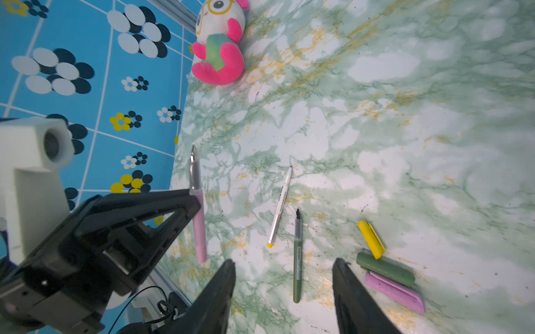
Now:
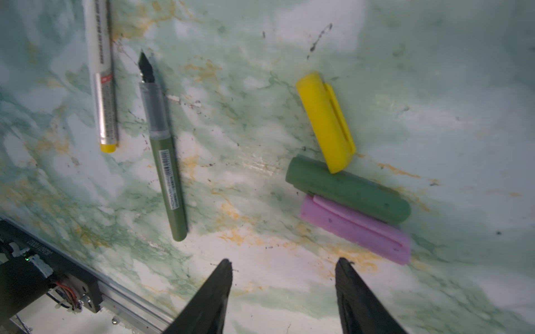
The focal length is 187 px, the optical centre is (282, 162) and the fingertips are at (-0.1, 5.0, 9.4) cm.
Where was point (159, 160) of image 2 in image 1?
[296, 251]
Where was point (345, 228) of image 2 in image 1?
[387, 288]
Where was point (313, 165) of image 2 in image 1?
[367, 256]
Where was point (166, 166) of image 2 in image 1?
[298, 254]
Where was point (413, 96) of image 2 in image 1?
[403, 229]
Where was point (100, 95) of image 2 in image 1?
[275, 222]
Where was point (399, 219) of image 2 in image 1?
[411, 283]
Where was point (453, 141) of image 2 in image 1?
[425, 247]
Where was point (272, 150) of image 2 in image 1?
[348, 249]
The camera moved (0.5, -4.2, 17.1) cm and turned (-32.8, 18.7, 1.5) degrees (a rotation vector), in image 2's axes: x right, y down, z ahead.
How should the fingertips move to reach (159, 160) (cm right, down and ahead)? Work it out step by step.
Same point in image 1: (296, 251)
Lens distortion: small
Without the rotation = (296, 251) rotated by (32.8, -18.7, -1.5) degrees = (235, 138)
Parallax in x = 235 - 159 = 76 px
Pixels from centre = 235 - 282 = -47 px
Depth = (focal length · move right - pixels from centre · move ahead) / parallax = (187 · 0.5 - (-47) · 17.1) / 76 = (93.5 - (-803.7)) / 76 = 897.2 / 76 = 11.8 cm
Right of the camera = (x - centre x) · depth / focal length = (159 - 282) · 11.8 / 187 = -7.8 cm
Down from the camera = (y - centre y) · depth / focal length = (160 - 162) · 11.8 / 187 = -0.1 cm
From the fingertips = (right, down, depth) - fingertips = (-7.8, -0.1, 11.8) - (-0.1, 5.0, 9.4) = (-7.7, -5.1, 2.4) cm
Between the fingers? no
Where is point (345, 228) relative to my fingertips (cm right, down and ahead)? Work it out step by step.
Same point in image 1: (387, 288)
Lens distortion: small, but non-square pixels can throw off triangulation
Depth ≈ 9.4 cm
Right of the camera ≈ 3.1 cm
Down from the camera ≈ 3.1 cm
From the fingertips = (right, down, depth) - fingertips = (3.1, 3.1, 9.4) - (-0.1, 5.0, 9.4) = (3.2, -1.9, 0.0) cm
Between the fingers? maybe
